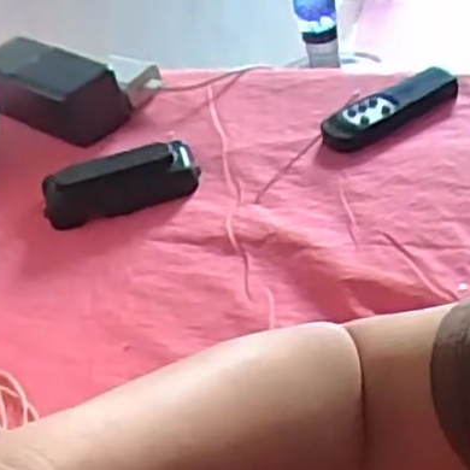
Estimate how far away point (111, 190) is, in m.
0.589
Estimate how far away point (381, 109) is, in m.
0.634
